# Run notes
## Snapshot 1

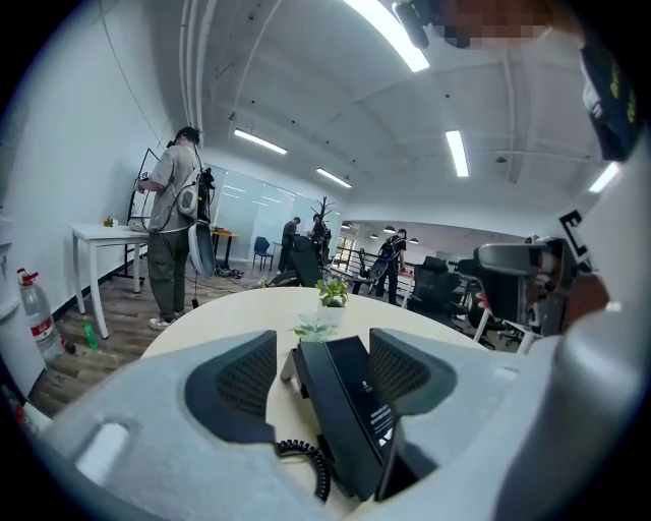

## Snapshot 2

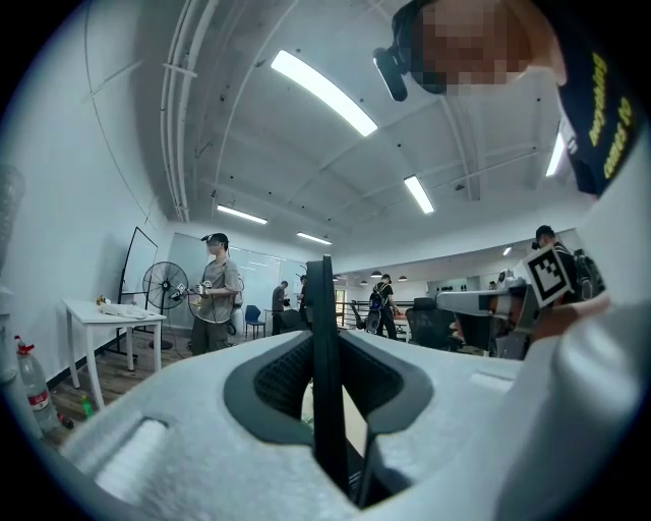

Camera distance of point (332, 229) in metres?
Around 5.54 m.
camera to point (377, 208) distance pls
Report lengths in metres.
Around 4.33 m.
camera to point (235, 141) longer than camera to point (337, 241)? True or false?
False.
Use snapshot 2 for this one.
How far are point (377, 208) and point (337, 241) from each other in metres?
Around 2.39 m.
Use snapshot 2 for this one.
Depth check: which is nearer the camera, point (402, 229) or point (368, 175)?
Point (368, 175).
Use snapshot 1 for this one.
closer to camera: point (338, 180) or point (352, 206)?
Point (338, 180).
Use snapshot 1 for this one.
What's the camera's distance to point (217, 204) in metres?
Around 3.38 m.
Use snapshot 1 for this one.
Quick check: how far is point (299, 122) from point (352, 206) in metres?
Around 3.43 m.
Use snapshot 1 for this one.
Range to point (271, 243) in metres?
Around 4.42 m.
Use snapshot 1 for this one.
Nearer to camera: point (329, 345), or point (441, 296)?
Point (329, 345).
